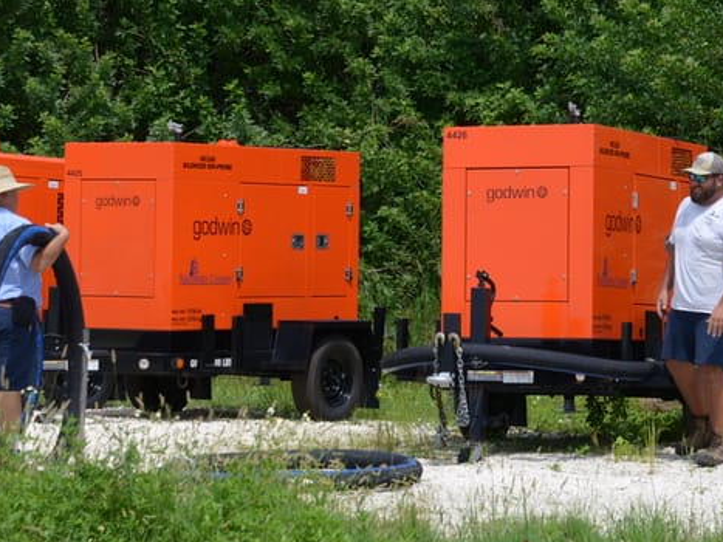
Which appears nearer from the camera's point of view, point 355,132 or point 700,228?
point 700,228

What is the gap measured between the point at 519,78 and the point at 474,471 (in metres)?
15.3

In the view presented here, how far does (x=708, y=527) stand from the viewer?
409 inches

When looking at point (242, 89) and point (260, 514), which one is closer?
point (260, 514)

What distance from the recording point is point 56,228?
12.1 m

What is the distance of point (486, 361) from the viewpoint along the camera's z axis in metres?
15.3

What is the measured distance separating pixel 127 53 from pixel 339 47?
3.46 m

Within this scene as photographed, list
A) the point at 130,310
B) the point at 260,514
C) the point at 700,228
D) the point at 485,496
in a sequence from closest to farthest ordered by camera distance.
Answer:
the point at 260,514 → the point at 485,496 → the point at 700,228 → the point at 130,310

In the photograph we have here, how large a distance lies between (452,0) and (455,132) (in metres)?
13.0

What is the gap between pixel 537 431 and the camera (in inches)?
707

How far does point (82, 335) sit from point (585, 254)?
16.0 feet

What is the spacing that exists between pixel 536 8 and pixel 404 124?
2676 mm

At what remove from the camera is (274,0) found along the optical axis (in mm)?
30185

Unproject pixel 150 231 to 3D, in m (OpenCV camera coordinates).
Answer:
(-2.05, -0.39, 19.29)

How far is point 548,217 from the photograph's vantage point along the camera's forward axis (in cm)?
1596

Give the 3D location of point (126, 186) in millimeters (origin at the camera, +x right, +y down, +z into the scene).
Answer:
(-2317, -831, 19463)

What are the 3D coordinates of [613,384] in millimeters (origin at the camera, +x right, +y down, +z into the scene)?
(1983, 893, 15553)

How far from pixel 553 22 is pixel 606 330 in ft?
44.9

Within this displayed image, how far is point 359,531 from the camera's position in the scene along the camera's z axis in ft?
30.2

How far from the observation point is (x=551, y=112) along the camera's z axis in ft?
90.1

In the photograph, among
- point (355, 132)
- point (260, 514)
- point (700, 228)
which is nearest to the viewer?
point (260, 514)

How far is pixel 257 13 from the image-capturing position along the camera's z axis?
30301 mm
